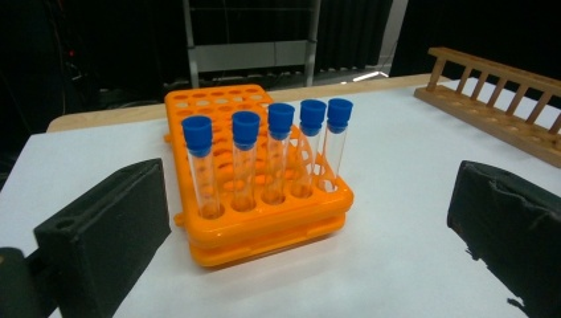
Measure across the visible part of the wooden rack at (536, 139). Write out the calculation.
Real size: about 9.1 cm
Endpoints: (486, 132), (508, 67)
Size in pixels = sqrt((508 - 486)^2 + (132 - 67)^2) = 69 px
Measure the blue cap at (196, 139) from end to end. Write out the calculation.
Real size: about 2.2 cm
Endpoints: (196, 115), (196, 155)
Size in pixels = 155 - 115 = 40 px
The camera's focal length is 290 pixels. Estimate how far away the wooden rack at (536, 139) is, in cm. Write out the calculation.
Depth = focal length * real size / size in pixels = 290 * 9.1 / 69 = 38.2 cm
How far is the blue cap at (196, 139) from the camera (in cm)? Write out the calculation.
Depth = focal length * real size / size in pixels = 290 * 2.2 / 40 = 15.9 cm
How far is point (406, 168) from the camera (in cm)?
33.4
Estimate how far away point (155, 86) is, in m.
1.60
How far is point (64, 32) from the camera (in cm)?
157.4
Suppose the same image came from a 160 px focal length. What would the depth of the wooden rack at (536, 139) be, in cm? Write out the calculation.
Depth = focal length * real size / size in pixels = 160 * 9.1 / 69 = 21.1 cm
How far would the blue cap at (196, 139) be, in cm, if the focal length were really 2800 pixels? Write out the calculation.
Depth = focal length * real size / size in pixels = 2800 * 2.2 / 40 = 154.0 cm
